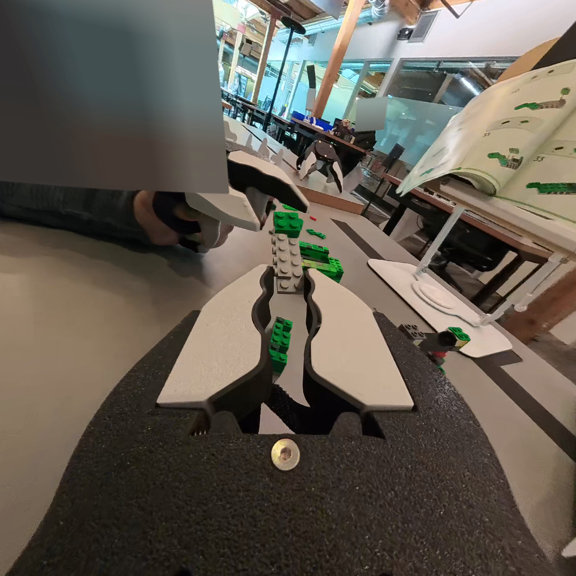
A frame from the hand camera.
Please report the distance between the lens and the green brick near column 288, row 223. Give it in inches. 5.7 inches
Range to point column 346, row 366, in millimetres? 72 millimetres
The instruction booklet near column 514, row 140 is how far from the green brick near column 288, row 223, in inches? 13.4 inches
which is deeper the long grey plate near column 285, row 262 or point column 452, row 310 point column 452, row 310
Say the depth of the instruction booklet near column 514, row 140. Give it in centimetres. 29.2 centimetres
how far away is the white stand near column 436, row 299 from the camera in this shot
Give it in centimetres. 40.1 centimetres
